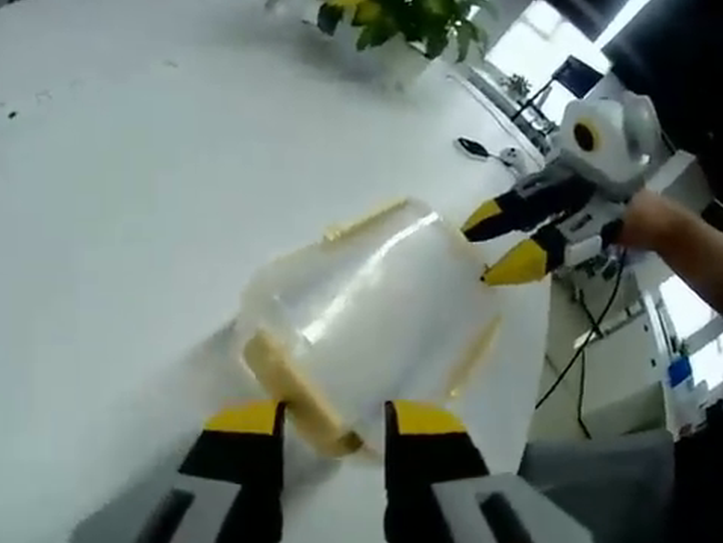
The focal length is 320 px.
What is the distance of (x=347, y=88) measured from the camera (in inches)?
18.83

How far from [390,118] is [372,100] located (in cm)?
5.0

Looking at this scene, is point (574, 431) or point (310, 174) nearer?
point (310, 174)

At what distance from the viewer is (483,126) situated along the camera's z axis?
2.893ft

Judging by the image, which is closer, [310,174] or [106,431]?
[106,431]

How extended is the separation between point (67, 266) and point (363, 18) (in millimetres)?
520

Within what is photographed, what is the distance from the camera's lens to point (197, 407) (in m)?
0.15

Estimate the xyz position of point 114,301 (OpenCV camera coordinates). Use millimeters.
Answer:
(-147, 21, 149)

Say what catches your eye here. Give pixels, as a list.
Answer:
- white desk [55, 227]

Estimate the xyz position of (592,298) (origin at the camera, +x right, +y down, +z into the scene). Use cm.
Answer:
(273.8, 35.9, 305.9)

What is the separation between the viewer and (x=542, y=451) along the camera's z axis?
0.864 feet

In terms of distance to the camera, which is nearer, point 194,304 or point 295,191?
point 194,304

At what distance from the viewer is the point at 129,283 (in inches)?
6.29

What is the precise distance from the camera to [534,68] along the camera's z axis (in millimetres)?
4007

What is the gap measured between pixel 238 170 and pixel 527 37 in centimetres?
600.3

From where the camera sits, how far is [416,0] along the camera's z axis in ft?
1.28

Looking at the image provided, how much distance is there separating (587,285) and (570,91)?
222.4 cm

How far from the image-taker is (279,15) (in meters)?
0.57
